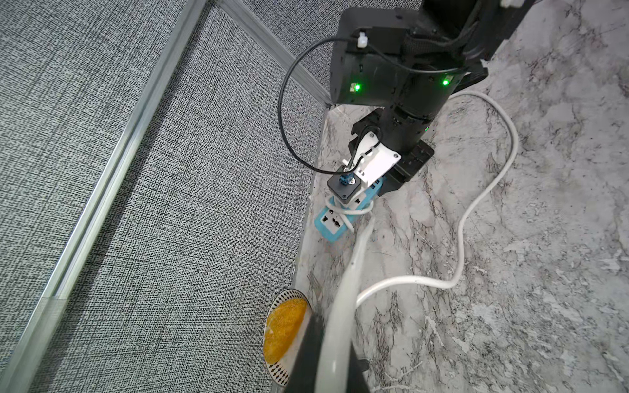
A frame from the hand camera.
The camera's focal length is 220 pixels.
(1) I'm trying to figure out if the strip at (331, 225) or the surface at (201, 18) is closer to the camera. Which?
Solution: the strip at (331, 225)
(2) Which of the surface at (485, 101) and the surface at (256, 64) is at the greater distance from the camera?
Solution: the surface at (256, 64)
(3) What distance is the surface at (168, 175) from the camera at, in cm?
Solution: 49.0 centimeters
(4) How far is the surface at (117, 108) from where the picture was taken, in cm?
Solution: 43.6 centimeters
